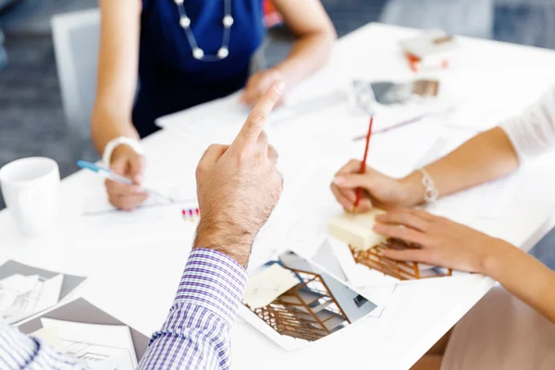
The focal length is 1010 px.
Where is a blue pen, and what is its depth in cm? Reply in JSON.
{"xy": [116, 177], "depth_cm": 150.8}
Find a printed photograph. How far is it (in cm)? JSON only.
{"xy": [301, 302], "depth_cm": 131.5}
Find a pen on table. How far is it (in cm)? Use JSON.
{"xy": [405, 123], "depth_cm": 172.7}
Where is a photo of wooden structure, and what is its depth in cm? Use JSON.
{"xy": [394, 265], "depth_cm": 138.2}
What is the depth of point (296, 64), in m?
1.911
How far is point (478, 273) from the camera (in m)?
1.364
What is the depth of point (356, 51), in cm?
205.0
